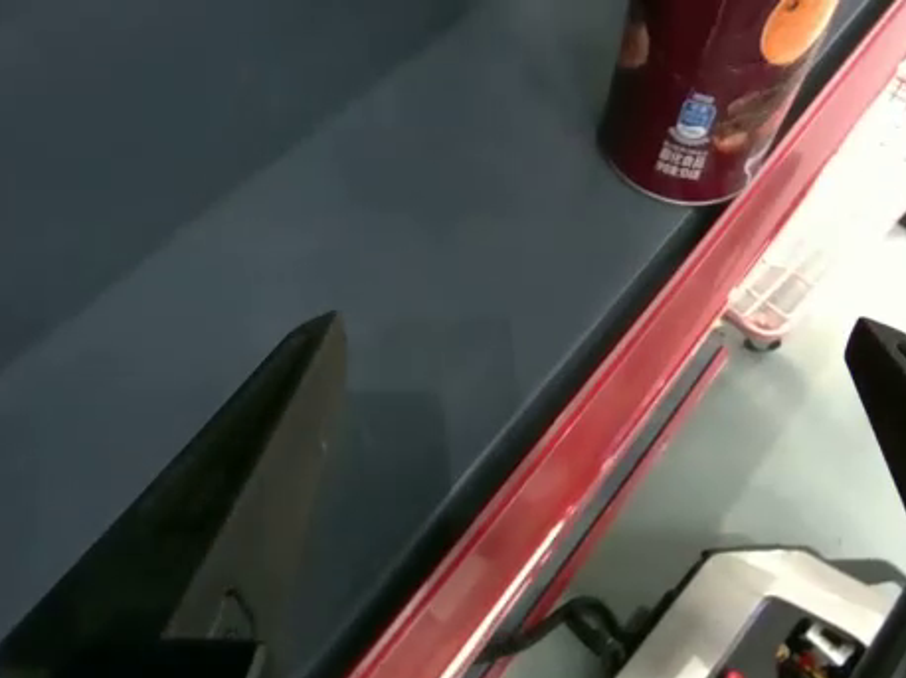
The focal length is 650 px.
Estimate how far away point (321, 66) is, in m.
0.28
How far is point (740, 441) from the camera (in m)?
1.21
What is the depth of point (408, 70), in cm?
27.7
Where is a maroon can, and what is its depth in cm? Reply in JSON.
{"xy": [715, 62], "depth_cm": 19.9}
